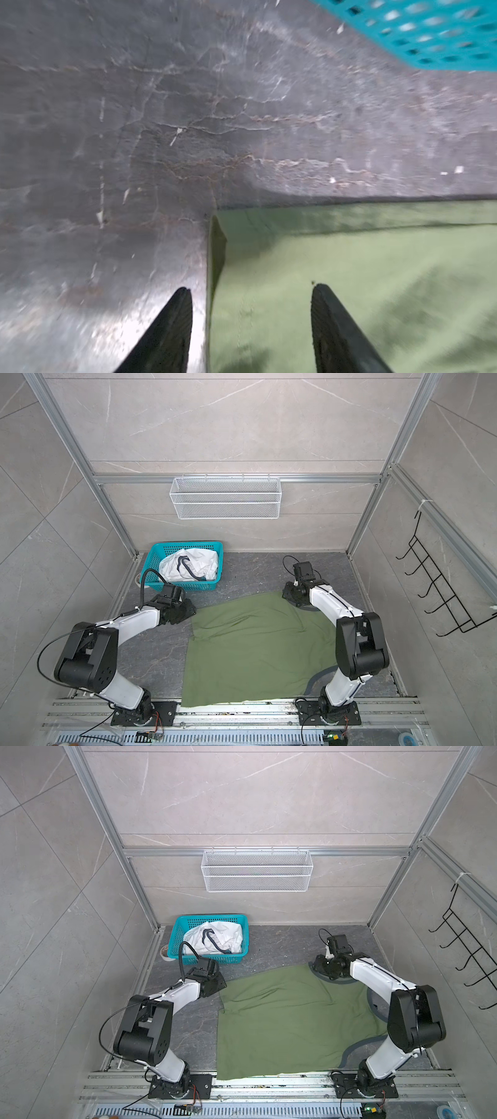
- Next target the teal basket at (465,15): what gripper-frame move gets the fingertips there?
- right: 90 mm, then up: 89 mm, then forward: 59 mm
